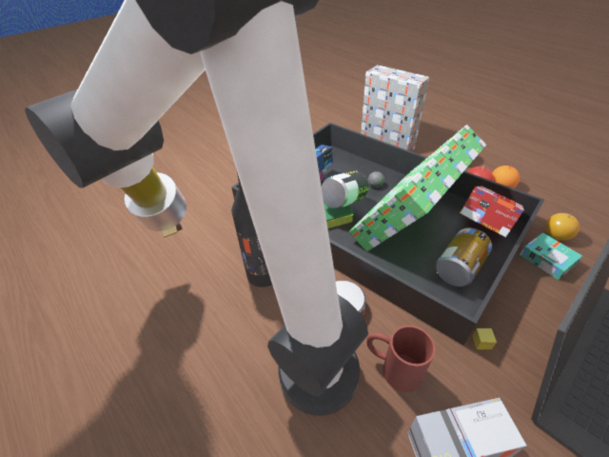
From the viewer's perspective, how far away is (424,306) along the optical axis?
0.649 metres

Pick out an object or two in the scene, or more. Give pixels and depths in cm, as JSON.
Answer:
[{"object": "can", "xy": [344, 189], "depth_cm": 79.0}, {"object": "mug", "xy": [409, 350], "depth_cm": 61.3}, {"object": "box", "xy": [419, 189], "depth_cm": 64.8}, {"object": "cube", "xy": [483, 339], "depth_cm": 62.1}]

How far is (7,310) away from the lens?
72.8 centimetres

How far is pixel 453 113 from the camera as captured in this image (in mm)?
1255

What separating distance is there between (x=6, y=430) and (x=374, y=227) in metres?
0.717

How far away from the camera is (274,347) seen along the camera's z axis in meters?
0.508

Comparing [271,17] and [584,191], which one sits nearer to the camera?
[271,17]

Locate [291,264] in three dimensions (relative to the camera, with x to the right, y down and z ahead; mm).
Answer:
(-14, 38, 383)

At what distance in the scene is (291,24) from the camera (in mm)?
267

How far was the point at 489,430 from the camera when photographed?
477 millimetres

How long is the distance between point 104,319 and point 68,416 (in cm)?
17.9

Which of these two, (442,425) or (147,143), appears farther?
(442,425)

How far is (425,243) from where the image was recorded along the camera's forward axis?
0.817 metres

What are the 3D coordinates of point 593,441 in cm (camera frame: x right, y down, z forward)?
(41.7, 30.7, 51.8)

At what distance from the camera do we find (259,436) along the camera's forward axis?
0.548m

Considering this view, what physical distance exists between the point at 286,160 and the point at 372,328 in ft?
1.508

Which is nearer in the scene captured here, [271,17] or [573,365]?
[271,17]

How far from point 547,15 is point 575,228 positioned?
6.318 feet
